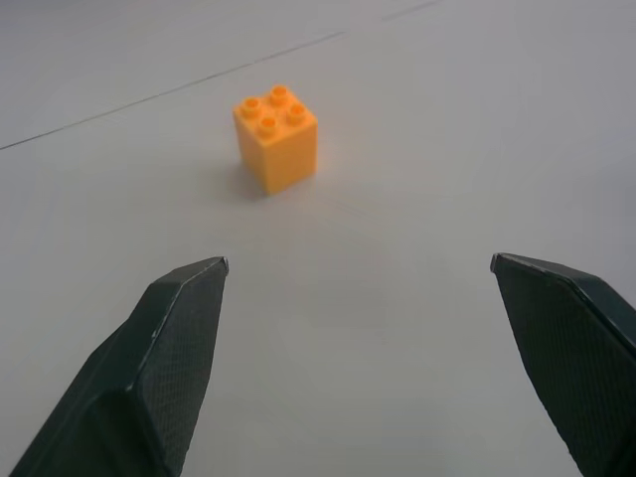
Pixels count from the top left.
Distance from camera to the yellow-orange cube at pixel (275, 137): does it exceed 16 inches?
No.

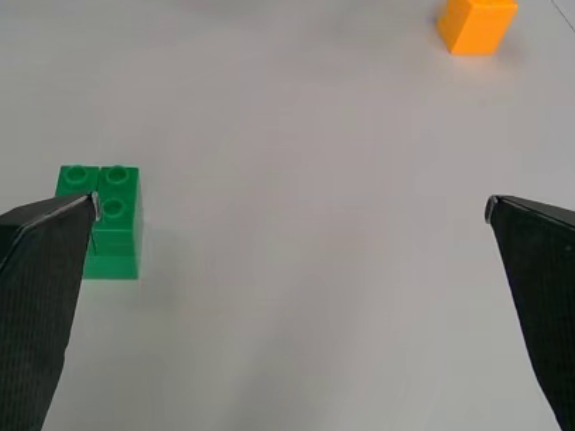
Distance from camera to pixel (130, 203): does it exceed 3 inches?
Yes.

